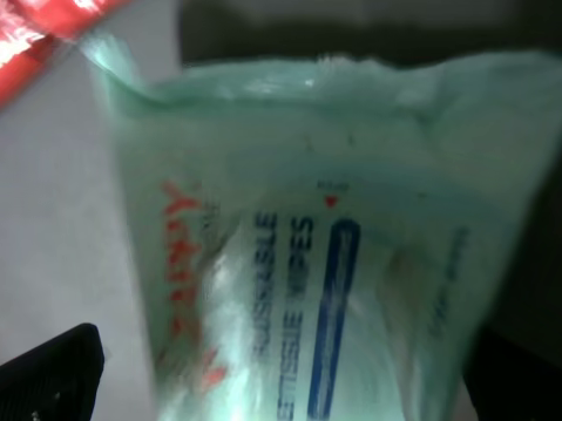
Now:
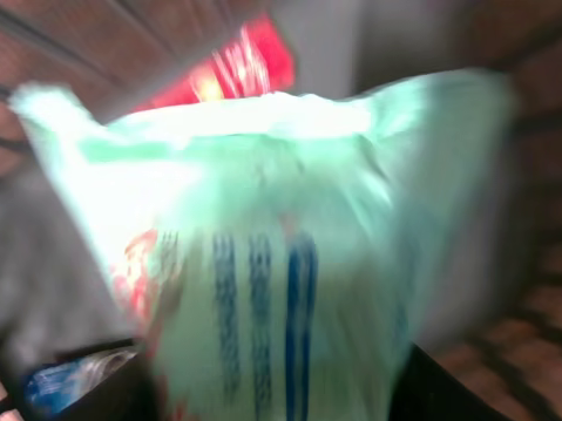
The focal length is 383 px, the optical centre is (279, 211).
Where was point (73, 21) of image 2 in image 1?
out of view
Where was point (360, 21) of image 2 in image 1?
out of view
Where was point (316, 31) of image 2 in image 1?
out of view
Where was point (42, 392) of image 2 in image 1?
out of view
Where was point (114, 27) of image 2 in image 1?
out of view
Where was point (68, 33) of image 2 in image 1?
out of view
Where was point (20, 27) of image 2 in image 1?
out of view
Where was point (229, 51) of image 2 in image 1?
out of view
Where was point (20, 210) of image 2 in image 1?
out of view
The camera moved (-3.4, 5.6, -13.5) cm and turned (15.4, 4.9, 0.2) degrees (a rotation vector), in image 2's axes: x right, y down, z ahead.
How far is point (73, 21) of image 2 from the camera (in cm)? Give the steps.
Same point in image 1: out of view, so can't triangulate
Depth ≈ 16.0 cm
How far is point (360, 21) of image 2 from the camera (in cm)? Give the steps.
Same point in image 1: out of view, so can't triangulate
Depth ≈ 20.9 cm
